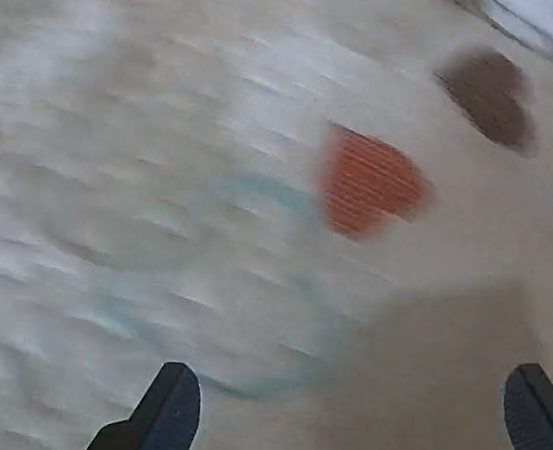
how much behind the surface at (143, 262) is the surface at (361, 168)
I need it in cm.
5.5
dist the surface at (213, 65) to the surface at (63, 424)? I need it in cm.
17.3
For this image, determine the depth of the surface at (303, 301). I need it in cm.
20.4
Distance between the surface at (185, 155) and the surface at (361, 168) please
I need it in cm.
8.3
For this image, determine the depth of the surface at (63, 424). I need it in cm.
15.2
